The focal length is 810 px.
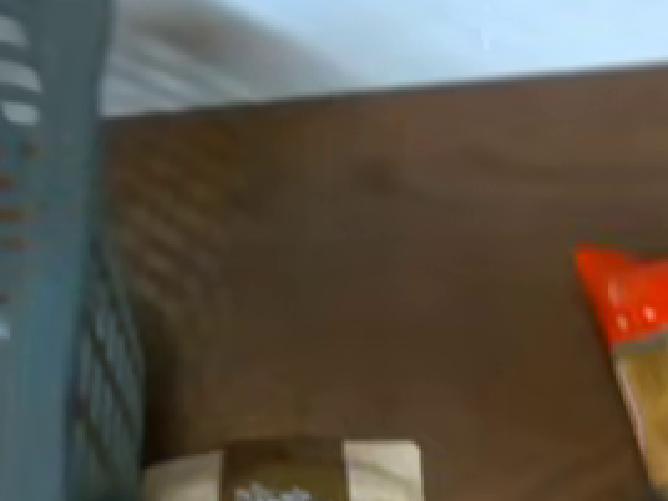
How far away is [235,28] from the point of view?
571 mm

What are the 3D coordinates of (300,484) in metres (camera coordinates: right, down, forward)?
(-0.017, 0.127, 0.438)

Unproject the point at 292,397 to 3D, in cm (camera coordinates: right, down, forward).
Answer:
(-2.4, 9.0, 49.6)

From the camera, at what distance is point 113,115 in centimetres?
62.8

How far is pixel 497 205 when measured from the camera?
570 mm

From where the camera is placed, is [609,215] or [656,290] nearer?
[656,290]

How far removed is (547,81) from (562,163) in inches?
3.34

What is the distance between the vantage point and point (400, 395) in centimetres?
49.3

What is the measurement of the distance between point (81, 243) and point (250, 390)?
289 mm

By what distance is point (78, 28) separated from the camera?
0.889 ft

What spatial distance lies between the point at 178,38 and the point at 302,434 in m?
0.29

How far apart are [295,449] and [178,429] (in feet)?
0.24

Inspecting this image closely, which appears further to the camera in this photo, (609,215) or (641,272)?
(609,215)

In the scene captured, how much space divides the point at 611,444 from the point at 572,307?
0.10 m

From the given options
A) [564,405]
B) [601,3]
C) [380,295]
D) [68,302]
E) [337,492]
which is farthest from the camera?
[601,3]

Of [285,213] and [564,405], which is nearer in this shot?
[564,405]

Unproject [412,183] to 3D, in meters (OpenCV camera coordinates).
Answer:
(0.058, -0.048, 0.582)

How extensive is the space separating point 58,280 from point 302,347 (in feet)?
1.00

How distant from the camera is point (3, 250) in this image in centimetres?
44.8

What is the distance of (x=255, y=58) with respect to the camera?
0.60 m

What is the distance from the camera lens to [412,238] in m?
0.56

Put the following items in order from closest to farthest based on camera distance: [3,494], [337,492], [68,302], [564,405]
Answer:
[3,494] → [68,302] → [337,492] → [564,405]

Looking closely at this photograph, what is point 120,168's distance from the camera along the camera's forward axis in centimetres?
60.1
